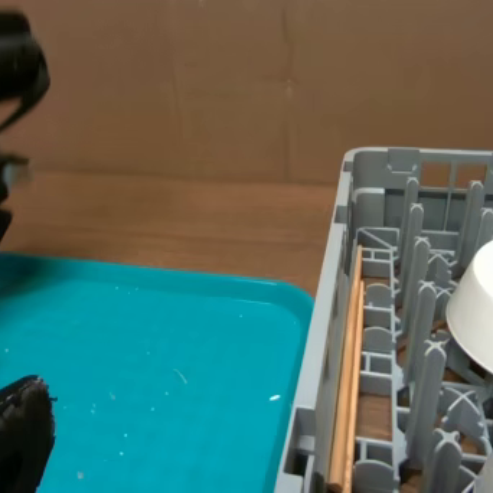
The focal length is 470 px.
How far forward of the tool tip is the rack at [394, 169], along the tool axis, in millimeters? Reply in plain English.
Along where the gripper points, the separation between its tips and the rack at [394, 169] is 361 mm.
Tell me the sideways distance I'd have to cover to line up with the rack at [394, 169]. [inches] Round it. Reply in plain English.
Measured sideways from the fingers, the position of the rack at [394, 169] is 4 in right.
